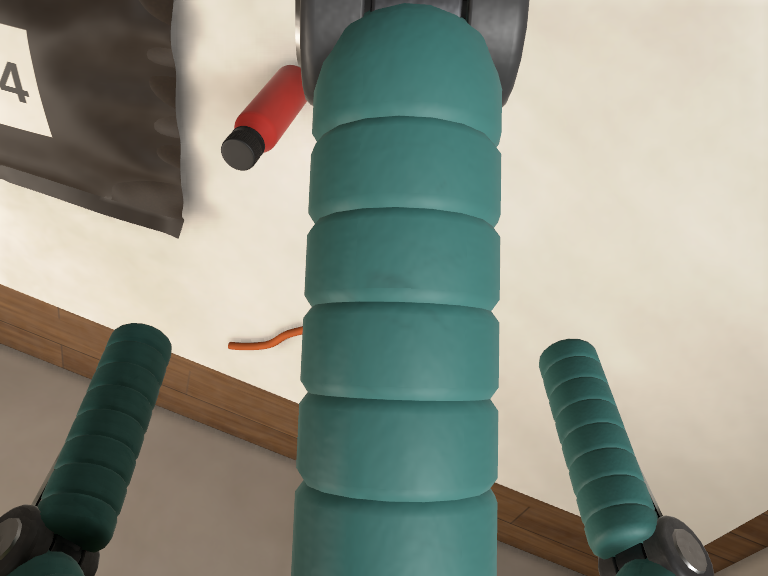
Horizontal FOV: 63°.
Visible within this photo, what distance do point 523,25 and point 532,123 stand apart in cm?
40.1

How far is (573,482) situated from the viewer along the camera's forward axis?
128mm

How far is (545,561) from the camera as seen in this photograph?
2287 mm

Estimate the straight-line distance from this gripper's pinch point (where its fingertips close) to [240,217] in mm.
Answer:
431

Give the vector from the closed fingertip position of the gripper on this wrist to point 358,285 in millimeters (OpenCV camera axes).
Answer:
(2, 8, -91)

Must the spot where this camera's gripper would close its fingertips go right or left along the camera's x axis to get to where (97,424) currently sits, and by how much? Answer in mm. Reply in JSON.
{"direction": "left", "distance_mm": 51}

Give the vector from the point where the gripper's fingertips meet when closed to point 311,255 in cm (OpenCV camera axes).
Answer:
(-0.1, 0.5, -8.8)

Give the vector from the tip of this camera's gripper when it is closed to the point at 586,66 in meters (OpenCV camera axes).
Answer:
(0.129, -0.130, 0.260)

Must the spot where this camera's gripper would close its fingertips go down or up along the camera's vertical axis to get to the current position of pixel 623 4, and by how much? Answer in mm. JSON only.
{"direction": "up", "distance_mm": 156}

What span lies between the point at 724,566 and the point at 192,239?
2.173m

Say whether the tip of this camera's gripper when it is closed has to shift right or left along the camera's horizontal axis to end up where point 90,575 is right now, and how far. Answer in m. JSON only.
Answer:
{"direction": "left", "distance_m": 0.049}

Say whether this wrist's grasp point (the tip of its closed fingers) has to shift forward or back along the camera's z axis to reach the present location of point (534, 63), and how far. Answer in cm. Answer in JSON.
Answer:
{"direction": "forward", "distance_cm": 26.6}

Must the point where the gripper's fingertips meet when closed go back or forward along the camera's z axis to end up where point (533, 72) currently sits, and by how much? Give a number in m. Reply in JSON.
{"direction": "forward", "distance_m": 0.270}

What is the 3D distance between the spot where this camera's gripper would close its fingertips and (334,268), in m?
0.090

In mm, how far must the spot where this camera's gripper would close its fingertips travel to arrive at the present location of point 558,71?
317

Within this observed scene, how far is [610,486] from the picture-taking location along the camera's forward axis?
12.1cm

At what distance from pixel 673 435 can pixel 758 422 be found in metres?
0.072

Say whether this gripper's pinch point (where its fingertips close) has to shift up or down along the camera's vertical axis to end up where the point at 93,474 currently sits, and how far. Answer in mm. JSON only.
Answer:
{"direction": "down", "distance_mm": 42}

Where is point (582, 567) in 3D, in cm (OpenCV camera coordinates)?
(71.3, 100.4, 226.8)

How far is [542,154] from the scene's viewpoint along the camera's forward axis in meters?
0.437
